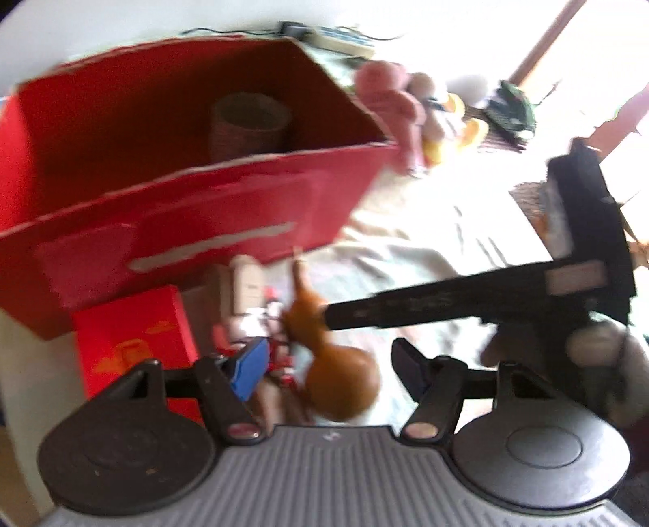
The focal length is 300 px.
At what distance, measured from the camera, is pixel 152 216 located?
12.5 cm

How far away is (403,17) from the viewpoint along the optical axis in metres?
0.60

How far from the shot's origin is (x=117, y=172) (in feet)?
0.76

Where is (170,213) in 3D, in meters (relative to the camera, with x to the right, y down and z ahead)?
(-0.081, -0.027, 0.132)

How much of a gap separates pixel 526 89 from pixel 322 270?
5.023 ft

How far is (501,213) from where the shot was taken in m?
0.43

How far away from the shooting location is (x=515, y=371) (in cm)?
7.9

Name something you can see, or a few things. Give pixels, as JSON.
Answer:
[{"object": "roll", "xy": [248, 126]}]

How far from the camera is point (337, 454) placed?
53 mm

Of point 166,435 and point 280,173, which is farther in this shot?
point 280,173

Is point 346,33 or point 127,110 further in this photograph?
point 346,33

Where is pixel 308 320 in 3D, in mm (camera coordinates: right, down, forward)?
(-18, 35, 199)

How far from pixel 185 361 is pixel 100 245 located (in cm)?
8.9

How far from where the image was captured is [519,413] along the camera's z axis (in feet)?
0.20

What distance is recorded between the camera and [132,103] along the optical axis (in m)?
0.20

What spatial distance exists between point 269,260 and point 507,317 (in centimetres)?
18.5

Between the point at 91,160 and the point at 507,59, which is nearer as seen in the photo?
the point at 91,160

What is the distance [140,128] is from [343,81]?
1.197 ft
